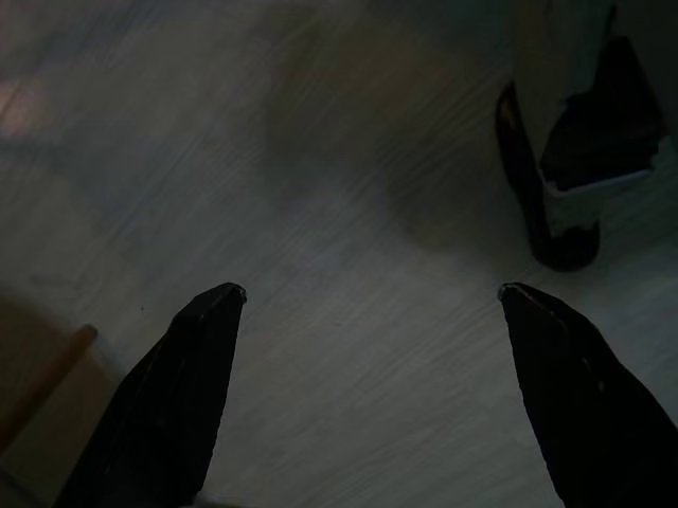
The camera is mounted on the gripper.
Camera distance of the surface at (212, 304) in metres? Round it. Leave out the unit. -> 0.09
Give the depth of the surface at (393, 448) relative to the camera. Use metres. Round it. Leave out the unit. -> 0.55
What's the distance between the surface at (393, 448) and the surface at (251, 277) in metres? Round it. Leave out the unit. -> 0.28
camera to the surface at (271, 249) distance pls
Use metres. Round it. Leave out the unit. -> 0.48
